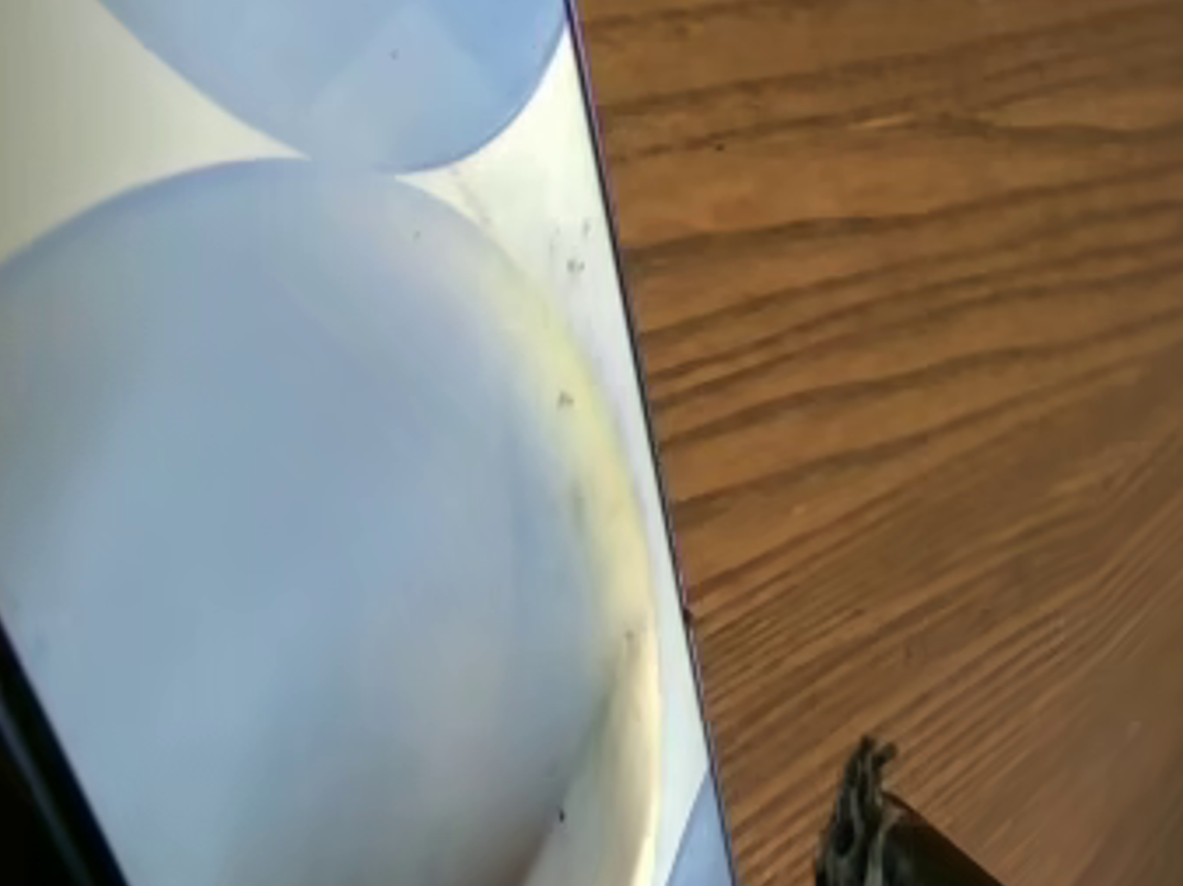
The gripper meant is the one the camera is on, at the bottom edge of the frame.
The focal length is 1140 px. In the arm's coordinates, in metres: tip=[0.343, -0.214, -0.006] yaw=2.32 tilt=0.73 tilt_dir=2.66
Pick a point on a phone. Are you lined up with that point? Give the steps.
Phone: pixel (110, 120)
Spot straight below the gripper: (429, 829)
Gap right in the image ≈ -0.025 m
Gap up in the image ≈ 0.059 m
Image right, in the arm's axes = (cos(yaw), sin(yaw)) = (cos(2.32), sin(2.32)) = (-0.681, 0.732)
Image up, in the arm's axes = (-sin(yaw), cos(yaw)) = (-0.732, -0.681)
Move = gap right · image right + gap up · image up = -0.025 · (-0.681, 0.732) + 0.059 · (-0.732, -0.681) = (-0.026, -0.058) m
Target = tip + move = (0.343, -0.214) + (-0.026, -0.058) = (0.317, -0.272) m
Length of the move = √((-0.026)² + (-0.058)²) = 0.064 m
Lined up (within 0.02 m)? 0.064 ≥ 0.02, so no
